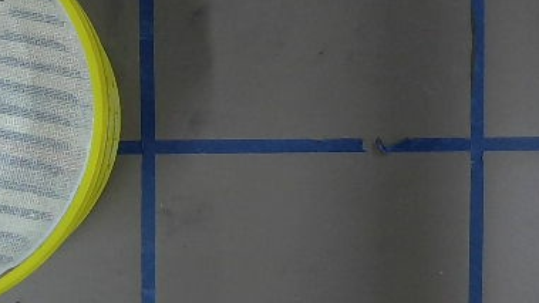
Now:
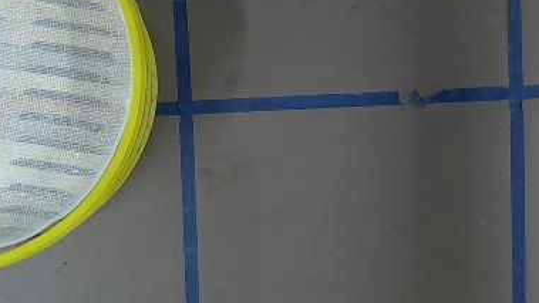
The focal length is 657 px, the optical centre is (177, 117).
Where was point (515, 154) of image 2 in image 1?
[474, 204]
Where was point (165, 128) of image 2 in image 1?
[126, 168]
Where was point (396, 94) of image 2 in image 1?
[359, 141]
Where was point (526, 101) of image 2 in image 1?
[487, 153]
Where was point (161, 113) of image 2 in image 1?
[123, 151]
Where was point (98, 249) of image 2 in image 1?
[54, 290]
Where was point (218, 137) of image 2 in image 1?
[180, 178]
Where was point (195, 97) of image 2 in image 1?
[158, 137]
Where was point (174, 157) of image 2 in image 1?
[135, 197]
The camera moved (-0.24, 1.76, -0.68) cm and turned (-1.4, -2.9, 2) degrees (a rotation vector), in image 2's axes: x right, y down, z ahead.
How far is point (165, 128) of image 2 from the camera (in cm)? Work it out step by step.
In image 1: (126, 168)
Lens distortion: small
Without the rotation = (126, 168) rotated by (1.4, 2.9, -2) degrees = (161, 153)
Parallax in y = 153 - 128 = 25 px
Pixels from centre = 153 - 117 = 36 px
Depth = (focal length · move down - pixels from centre · move ahead) / parallax = (657 · 1.76 - 36 · (-0.68)) / 25 = (1156.32 - (-24.48)) / 25 = 1180.8 / 25 = 47.2 cm
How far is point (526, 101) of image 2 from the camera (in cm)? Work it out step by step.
In image 1: (487, 153)
Lens distortion: small
Without the rotation = (487, 153) rotated by (1.4, 2.9, -2) degrees = (529, 126)
Parallax in y = 126 - 101 = 25 px
Pixels from centre = 126 - 117 = 9 px
Depth = (focal length · move down - pixels from centre · move ahead) / parallax = (657 · 1.76 - 9 · (-0.68)) / 25 = (1156.32 - (-6.12)) / 25 = 1162.44 / 25 = 46.5 cm
